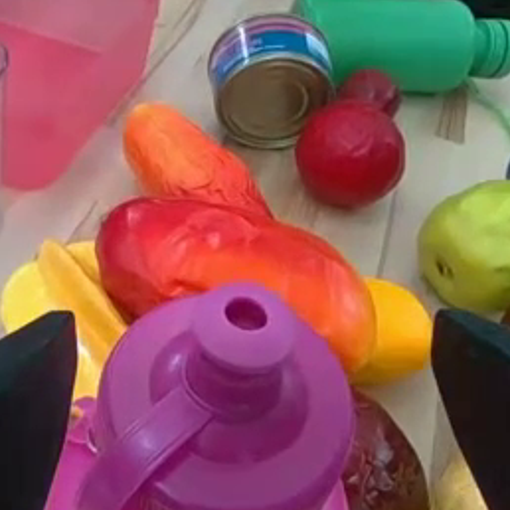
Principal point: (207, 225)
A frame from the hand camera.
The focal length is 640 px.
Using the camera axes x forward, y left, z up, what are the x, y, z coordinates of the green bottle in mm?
(476, -156, 140)

